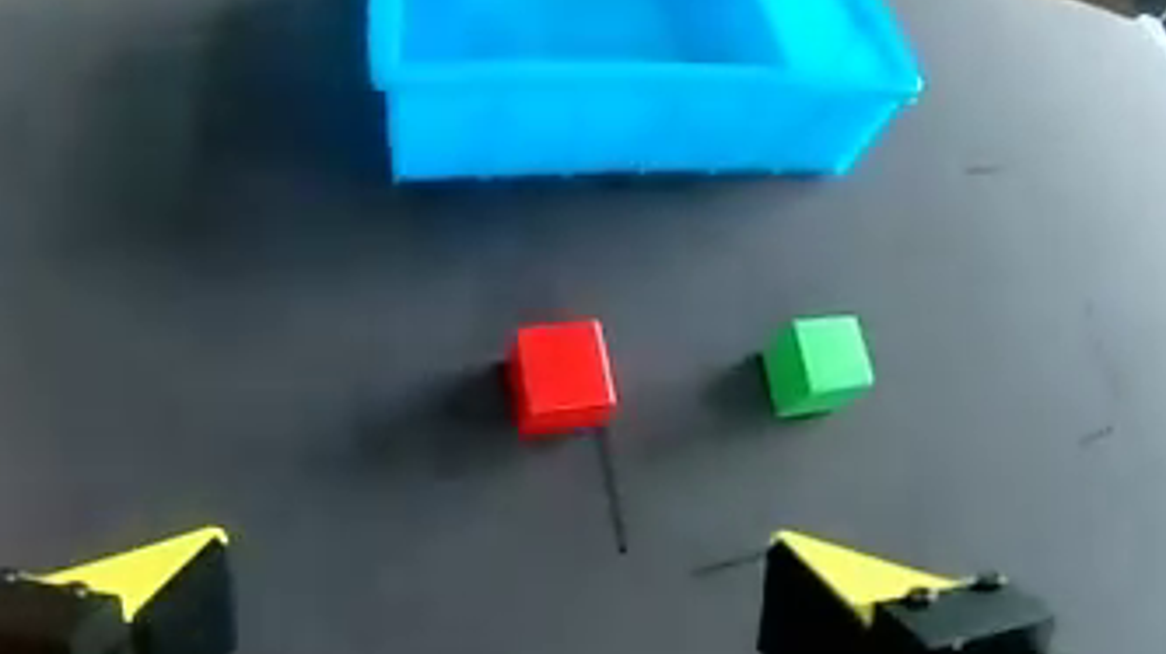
Which is the smaller object in reality, the blue plastic box located at column 590, row 5 or the green cube located at column 817, row 361?
a: the green cube b: the blue plastic box
Answer: a
To reach the small red cube located at column 558, row 365, which way would the green cube located at column 817, row 361 need to slide across the image, right or left?
a: left b: right
Answer: a
Considering only width, is the small red cube located at column 558, row 365 too wide to pass between fingers opened to 7.4 cm?
a: No b: Yes
Answer: a
Taking the blue plastic box located at column 590, row 5 as reference, does the green cube located at column 817, row 361 lie to the right or left of it in the picture?
a: right b: left
Answer: a
The blue plastic box located at column 590, row 5 is fixed in place. Closer to the camera or farther from it: which way does the small red cube located at column 558, row 365 have to go to reach it?
a: farther b: closer
Answer: a
Quick one: in the image, is the green cube located at column 817, row 361 down or up from the blue plastic box located at column 590, row 5?
a: up b: down
Answer: b
